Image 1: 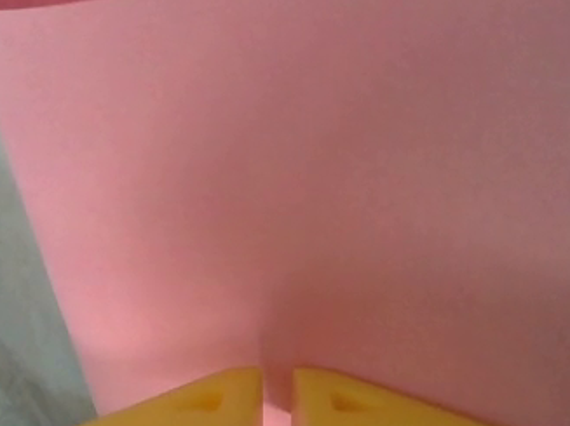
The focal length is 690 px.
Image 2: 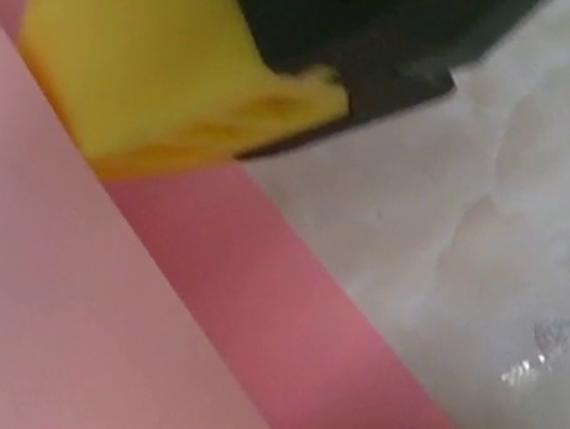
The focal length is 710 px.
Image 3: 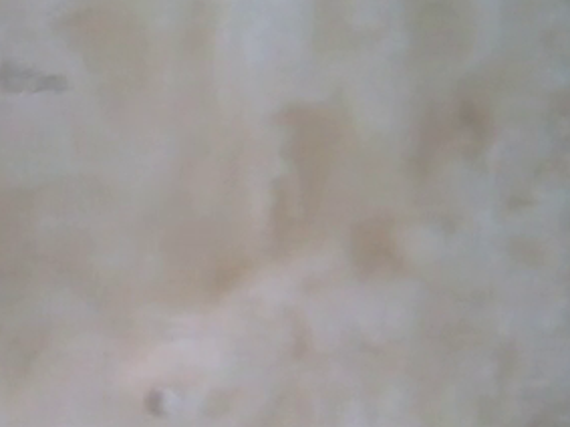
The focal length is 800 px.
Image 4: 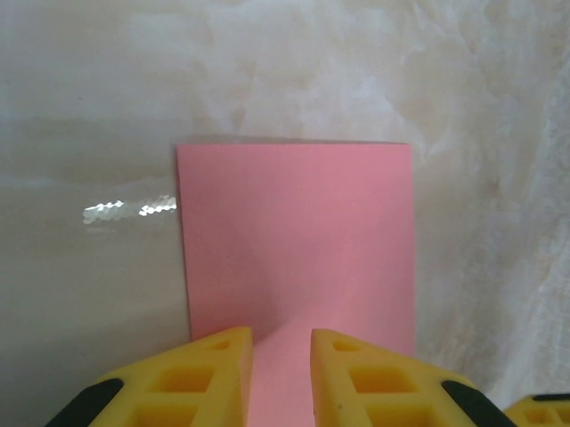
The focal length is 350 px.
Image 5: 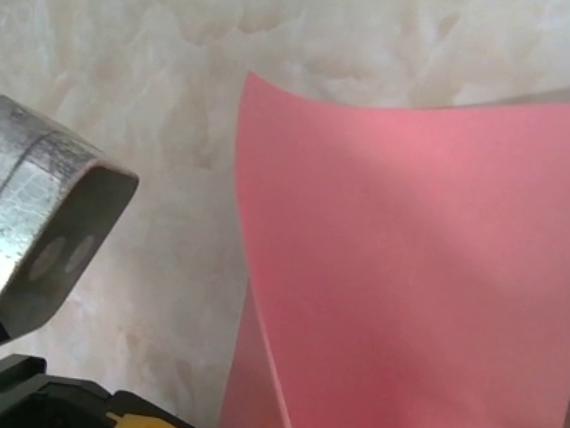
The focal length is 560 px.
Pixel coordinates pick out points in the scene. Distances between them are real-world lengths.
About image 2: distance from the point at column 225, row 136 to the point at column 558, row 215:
3 in
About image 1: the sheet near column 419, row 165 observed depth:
3 in
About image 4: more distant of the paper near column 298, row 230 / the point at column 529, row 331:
The point at column 529, row 331
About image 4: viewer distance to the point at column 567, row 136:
10 in
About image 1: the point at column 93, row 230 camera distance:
4 in
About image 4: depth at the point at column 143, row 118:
3 in
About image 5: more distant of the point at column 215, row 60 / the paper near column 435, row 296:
The point at column 215, row 60
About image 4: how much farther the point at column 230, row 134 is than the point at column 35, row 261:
1 in
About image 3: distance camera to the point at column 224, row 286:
7 in
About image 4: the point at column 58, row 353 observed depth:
3 in
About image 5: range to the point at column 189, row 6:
8 in
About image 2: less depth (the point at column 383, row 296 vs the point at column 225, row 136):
The point at column 225, row 136
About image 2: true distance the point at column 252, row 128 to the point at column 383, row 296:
2 in
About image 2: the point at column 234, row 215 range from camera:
6 in
